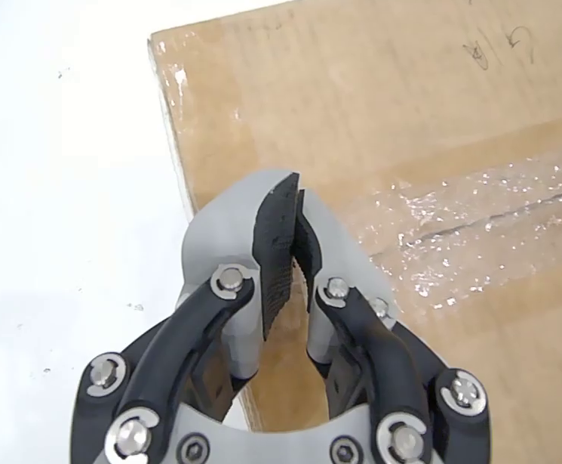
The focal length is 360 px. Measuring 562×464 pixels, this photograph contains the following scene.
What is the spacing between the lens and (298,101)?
0.494ft

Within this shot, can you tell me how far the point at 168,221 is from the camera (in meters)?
0.296

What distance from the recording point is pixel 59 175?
0.292 m

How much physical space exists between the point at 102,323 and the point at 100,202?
0.320ft

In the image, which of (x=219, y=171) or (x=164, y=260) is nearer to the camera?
(x=219, y=171)

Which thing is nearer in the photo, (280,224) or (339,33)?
(280,224)

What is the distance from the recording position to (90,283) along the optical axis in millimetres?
284

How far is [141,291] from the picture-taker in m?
0.287

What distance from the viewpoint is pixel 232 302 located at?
8.6 centimetres

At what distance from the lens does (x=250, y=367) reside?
0.099 metres

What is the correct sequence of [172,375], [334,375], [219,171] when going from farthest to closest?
[219,171]
[334,375]
[172,375]

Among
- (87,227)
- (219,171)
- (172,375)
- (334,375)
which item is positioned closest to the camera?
(172,375)

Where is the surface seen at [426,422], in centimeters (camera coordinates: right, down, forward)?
(2.5, 3.3, 6.5)

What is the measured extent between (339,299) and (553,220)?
0.124 meters

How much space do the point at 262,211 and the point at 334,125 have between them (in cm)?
6.8

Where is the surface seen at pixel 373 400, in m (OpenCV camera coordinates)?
(0.017, 0.030, 0.068)

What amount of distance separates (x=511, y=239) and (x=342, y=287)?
0.102 metres

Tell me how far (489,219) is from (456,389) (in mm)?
101

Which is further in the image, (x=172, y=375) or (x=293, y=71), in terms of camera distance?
(x=293, y=71)

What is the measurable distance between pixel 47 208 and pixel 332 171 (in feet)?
0.844

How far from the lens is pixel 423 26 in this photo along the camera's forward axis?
6.37 inches

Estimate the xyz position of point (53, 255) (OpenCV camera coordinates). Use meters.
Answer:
(-0.185, 0.020, 0.284)

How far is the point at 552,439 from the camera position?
14.7 centimetres
